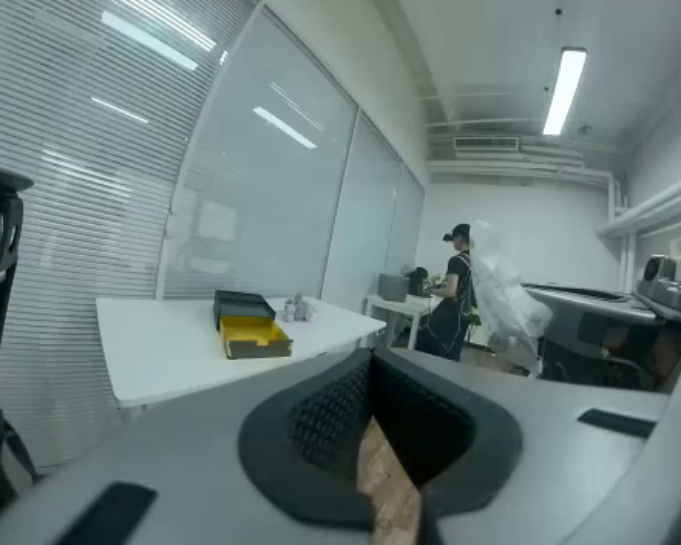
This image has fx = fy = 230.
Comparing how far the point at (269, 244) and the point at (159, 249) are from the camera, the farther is the point at (269, 244).
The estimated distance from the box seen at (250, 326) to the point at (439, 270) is 292 cm.
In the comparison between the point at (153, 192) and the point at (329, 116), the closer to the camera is the point at (153, 192).
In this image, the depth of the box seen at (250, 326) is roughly 84 cm.
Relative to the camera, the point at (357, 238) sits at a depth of 194 cm.
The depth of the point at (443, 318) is 170 cm.
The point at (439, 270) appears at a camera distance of 318 cm.
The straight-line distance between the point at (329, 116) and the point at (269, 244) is 95 cm.
